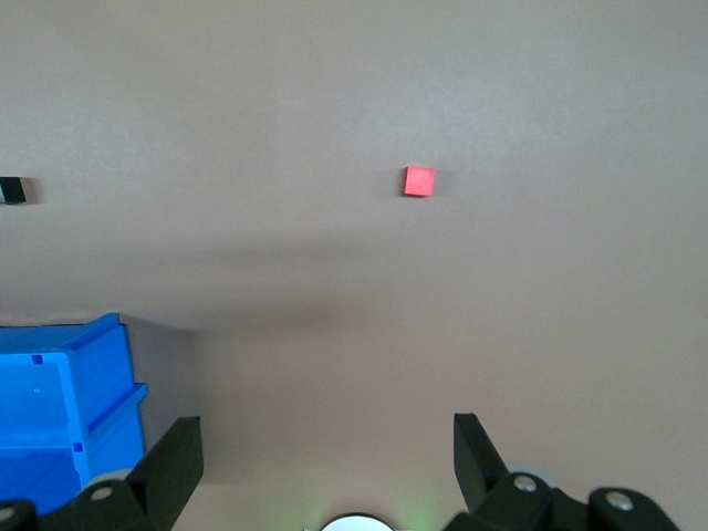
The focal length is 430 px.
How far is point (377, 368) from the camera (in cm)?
63.4
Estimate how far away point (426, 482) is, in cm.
66.9
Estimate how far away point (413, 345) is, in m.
0.62
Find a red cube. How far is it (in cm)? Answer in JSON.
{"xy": [419, 179], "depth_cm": 55.4}
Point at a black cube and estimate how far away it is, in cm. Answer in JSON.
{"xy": [10, 191], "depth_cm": 59.0}
